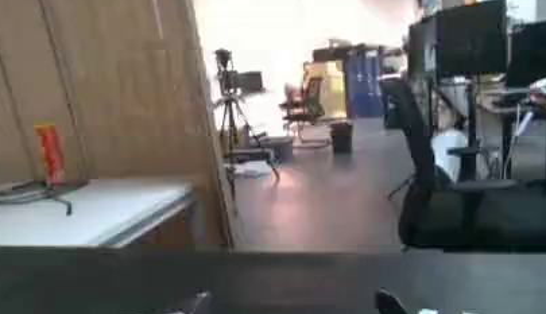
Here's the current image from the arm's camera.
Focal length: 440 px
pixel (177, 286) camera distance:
0.64 metres
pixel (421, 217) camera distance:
1.62 metres
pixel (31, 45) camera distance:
1.72 metres
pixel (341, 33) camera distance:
6.01 metres
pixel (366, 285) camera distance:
0.56 metres
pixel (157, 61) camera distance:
1.53 metres
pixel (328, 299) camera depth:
0.54 metres
